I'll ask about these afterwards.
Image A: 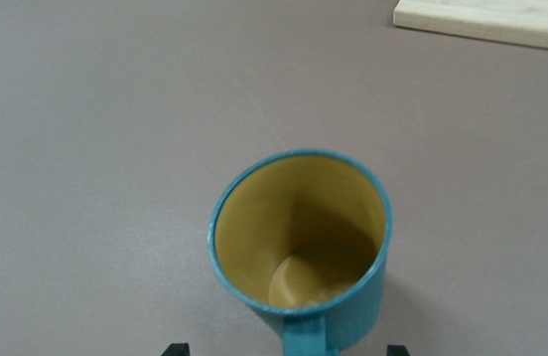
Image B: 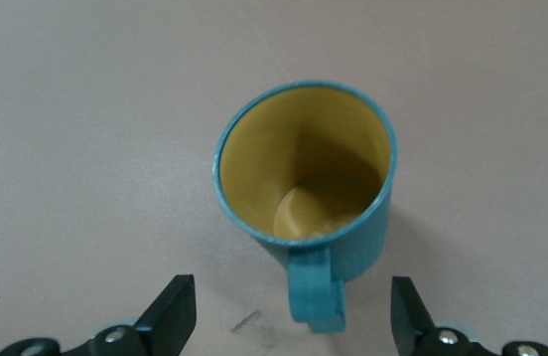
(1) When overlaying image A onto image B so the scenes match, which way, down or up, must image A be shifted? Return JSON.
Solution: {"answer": "up"}
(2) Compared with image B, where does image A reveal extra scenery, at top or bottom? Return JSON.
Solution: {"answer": "top"}
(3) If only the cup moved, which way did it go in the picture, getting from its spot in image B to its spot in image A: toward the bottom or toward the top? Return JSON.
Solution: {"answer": "toward the bottom"}
